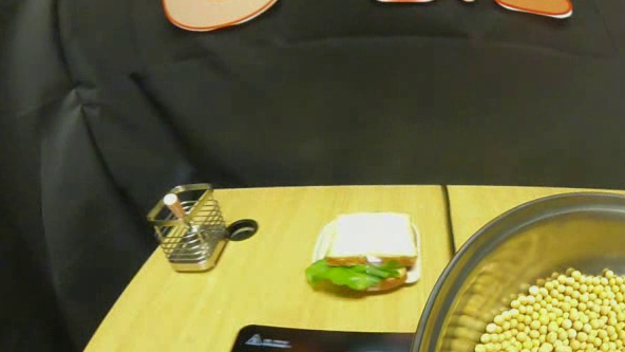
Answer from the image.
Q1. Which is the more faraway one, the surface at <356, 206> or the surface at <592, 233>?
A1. surface at <356, 206>

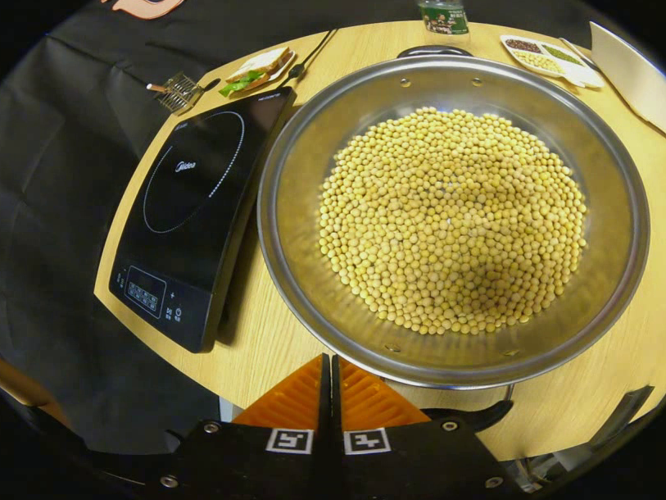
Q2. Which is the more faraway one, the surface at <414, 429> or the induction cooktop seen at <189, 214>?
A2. induction cooktop seen at <189, 214>

